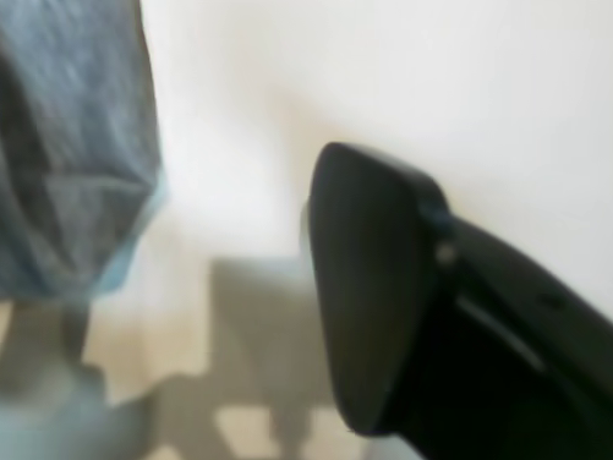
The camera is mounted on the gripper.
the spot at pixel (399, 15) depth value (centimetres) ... 18.4
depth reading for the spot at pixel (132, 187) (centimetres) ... 17.5
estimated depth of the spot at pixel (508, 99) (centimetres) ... 19.4
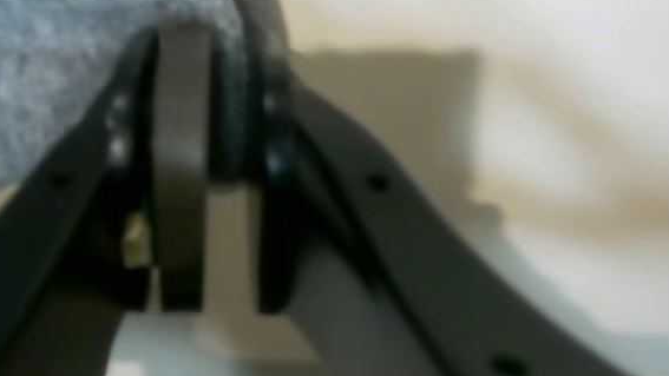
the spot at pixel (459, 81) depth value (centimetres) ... 14.7
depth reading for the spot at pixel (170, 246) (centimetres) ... 9.2
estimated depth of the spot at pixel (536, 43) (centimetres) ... 14.6
